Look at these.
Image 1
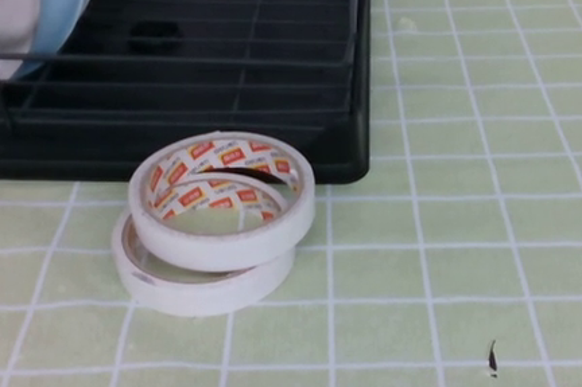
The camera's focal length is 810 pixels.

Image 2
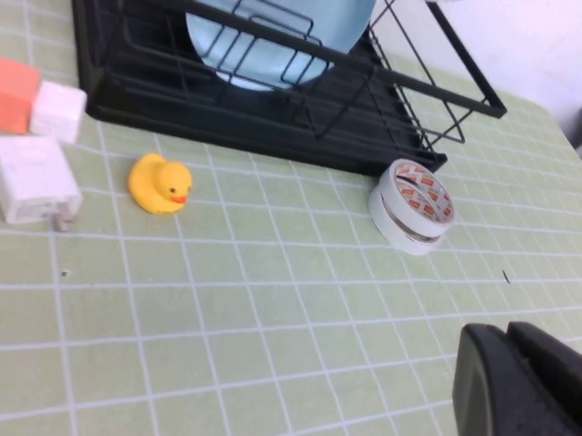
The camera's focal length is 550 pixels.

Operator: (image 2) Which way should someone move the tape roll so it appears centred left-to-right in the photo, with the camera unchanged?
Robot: Left
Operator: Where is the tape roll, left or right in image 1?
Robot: Left
